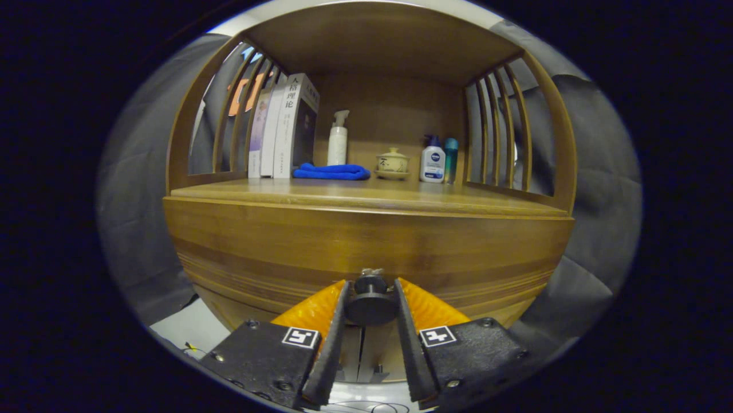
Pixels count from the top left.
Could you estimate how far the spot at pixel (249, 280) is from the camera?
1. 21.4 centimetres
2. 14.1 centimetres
2.
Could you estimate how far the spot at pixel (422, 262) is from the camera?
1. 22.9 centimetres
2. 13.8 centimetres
2.
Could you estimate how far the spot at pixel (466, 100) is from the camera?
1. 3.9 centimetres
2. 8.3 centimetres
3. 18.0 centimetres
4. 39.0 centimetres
4.
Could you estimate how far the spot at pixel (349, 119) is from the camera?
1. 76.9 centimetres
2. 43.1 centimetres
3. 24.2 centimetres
2.
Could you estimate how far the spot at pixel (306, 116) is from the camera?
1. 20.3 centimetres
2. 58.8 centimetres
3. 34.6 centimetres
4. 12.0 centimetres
3.
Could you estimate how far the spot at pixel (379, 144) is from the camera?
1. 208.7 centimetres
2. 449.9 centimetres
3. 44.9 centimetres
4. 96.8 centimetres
3.
